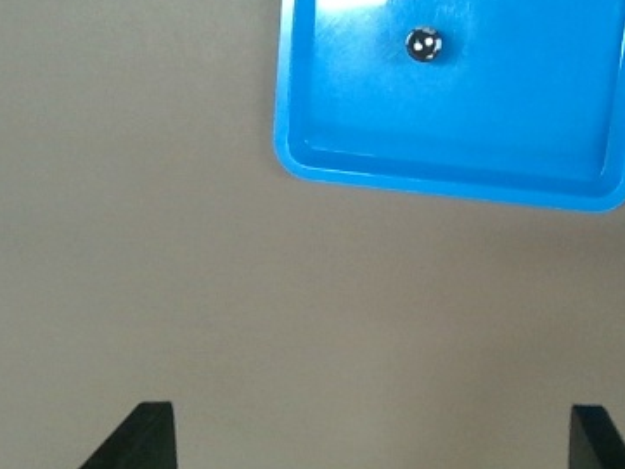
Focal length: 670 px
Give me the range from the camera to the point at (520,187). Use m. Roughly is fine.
0.60 metres
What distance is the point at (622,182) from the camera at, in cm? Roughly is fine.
57 centimetres
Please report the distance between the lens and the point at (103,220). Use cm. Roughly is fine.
71 centimetres
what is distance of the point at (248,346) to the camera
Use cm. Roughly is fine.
72 centimetres
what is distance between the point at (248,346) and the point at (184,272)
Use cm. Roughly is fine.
10 centimetres
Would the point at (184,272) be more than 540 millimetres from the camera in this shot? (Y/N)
Y
